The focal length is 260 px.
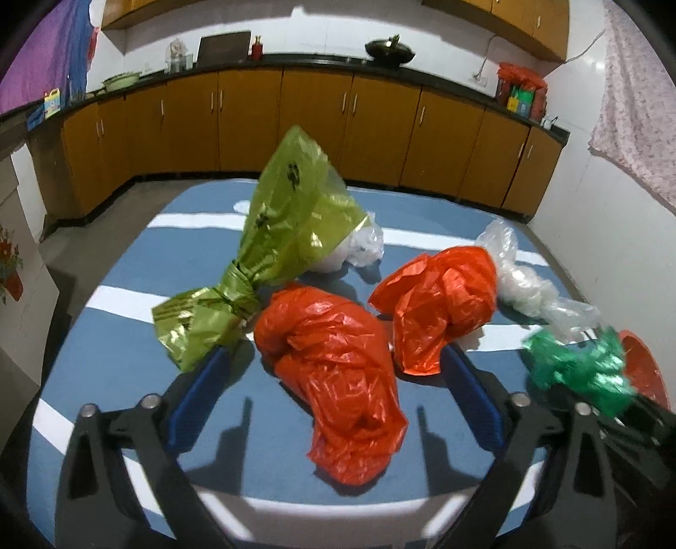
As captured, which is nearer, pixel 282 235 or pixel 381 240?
pixel 282 235

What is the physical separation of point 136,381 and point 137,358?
1.8 centimetres

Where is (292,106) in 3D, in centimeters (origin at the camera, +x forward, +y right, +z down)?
(116.9, -24.2, -91.6)

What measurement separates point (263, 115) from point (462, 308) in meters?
1.47

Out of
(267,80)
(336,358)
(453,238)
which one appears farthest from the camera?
(267,80)

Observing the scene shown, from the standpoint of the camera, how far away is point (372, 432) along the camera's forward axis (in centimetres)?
9.0

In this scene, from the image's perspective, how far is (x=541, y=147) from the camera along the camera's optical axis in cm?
117.3

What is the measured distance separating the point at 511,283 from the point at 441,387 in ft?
0.39

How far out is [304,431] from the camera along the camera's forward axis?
0.416 ft

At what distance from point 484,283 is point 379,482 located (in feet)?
0.46

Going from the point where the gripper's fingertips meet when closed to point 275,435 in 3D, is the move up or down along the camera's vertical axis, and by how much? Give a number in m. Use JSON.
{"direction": "down", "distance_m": 0.054}

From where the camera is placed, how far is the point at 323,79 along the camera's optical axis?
106.6cm

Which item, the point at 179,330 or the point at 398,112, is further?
the point at 398,112

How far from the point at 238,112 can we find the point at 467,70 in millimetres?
1661

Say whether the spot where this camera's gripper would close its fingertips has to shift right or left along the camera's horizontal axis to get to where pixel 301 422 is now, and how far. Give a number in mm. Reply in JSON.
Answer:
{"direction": "left", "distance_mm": 20}

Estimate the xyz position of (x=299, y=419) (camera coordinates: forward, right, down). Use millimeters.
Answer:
(132, -21, 82)

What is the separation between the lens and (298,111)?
1.19m

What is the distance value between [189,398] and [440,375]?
0.15 m

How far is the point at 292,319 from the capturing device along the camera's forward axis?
122 millimetres

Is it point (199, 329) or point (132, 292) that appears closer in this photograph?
point (199, 329)

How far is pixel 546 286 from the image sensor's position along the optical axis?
187mm

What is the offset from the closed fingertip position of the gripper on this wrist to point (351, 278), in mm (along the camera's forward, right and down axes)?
(94, 13, -33)

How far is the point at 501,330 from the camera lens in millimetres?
196

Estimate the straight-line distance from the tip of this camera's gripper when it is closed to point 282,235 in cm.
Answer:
7.1

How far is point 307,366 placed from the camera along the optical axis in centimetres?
11.1

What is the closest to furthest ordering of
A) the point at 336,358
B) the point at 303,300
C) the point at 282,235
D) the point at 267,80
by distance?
the point at 336,358 < the point at 303,300 < the point at 282,235 < the point at 267,80

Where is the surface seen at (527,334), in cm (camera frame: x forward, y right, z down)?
(19.5, 18.1, 5.5)
